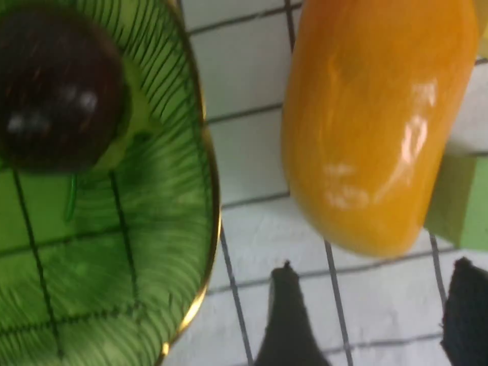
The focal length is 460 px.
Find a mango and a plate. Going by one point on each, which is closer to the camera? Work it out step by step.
Mango: at (377, 122), depth ≈ 16.9 cm
Plate: at (214, 219), depth ≈ 19.3 cm
Comparison: 16.9 < 19.3
Closer: mango
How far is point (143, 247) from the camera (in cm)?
23.6
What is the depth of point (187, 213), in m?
0.215
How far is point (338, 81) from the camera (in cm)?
17.0
